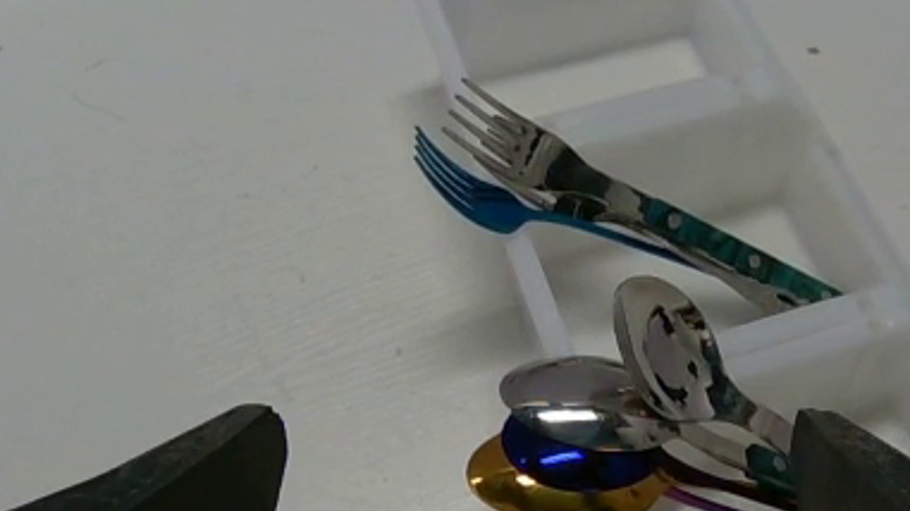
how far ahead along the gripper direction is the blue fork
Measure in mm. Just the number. 185
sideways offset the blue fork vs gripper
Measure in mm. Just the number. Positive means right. -29
